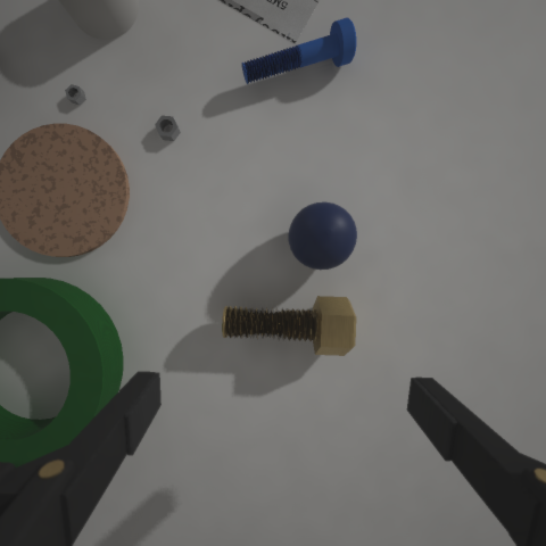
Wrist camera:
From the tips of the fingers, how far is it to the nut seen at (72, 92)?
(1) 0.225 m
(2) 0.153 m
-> 1
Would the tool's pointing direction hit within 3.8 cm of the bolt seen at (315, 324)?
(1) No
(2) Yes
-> 2
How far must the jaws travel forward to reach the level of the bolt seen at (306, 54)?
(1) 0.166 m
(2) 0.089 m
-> 2
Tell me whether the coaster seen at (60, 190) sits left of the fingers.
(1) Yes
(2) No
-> 1
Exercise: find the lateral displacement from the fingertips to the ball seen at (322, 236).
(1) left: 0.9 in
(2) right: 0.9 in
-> 2
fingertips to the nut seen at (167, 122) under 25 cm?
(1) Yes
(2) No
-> 1
